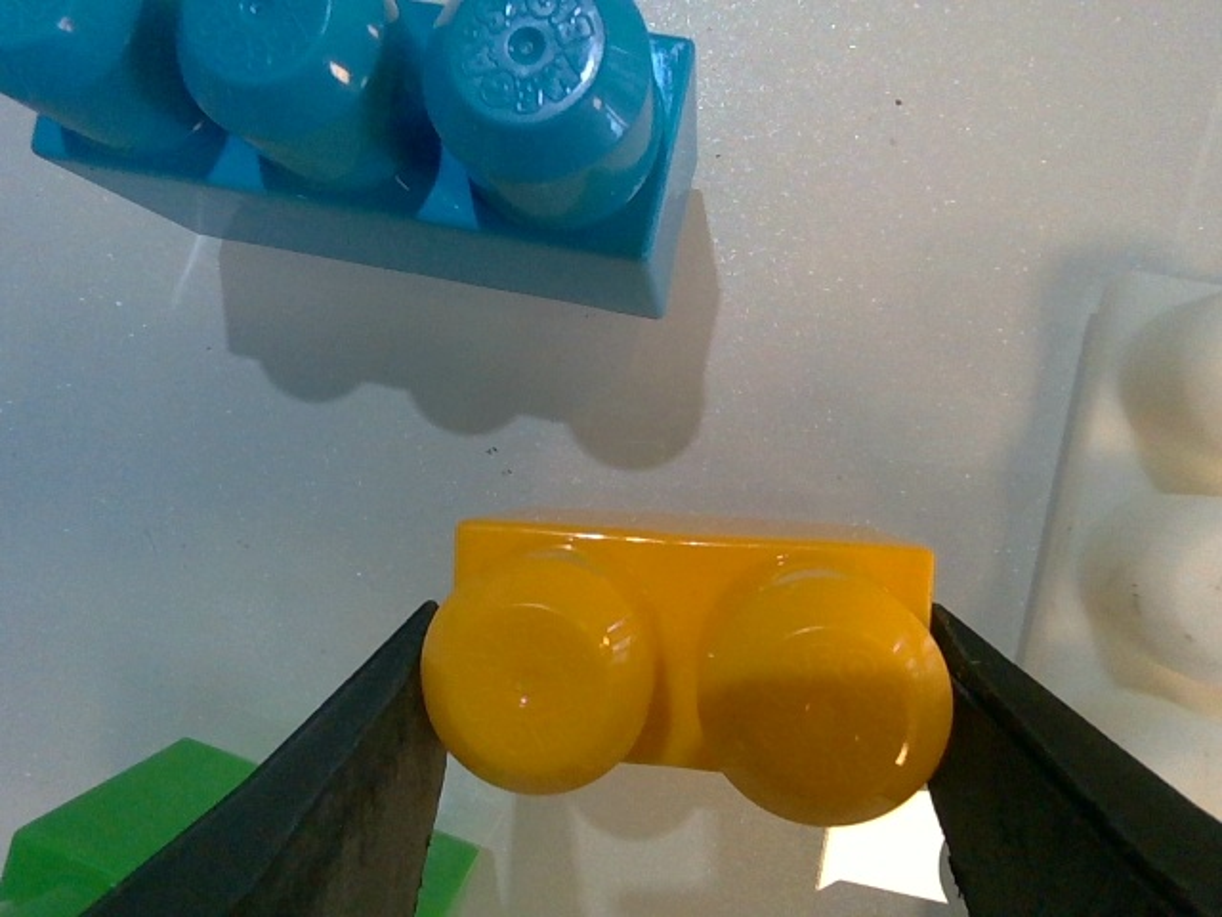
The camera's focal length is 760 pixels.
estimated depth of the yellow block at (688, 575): 0.10 metres
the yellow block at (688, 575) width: 0.03 metres
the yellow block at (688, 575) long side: 0.06 metres
